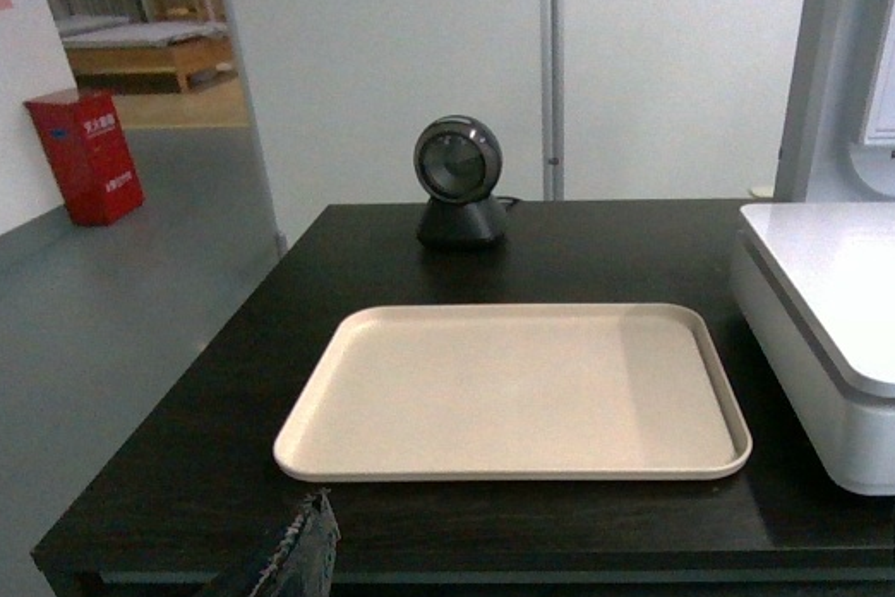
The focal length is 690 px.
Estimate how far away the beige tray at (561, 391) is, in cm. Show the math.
Physical span ≈ 30.3 cm
Edges: (300, 395), (728, 390)
Span in the image = √((728 − 300)² + (395 − 390)²) = 428 px
Distance = focal length × physical span / span in the image = 690 × 30.3 / 428 = 48.8 cm
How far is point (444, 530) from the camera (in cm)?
39.3
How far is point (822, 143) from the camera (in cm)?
64.6
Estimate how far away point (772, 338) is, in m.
0.489
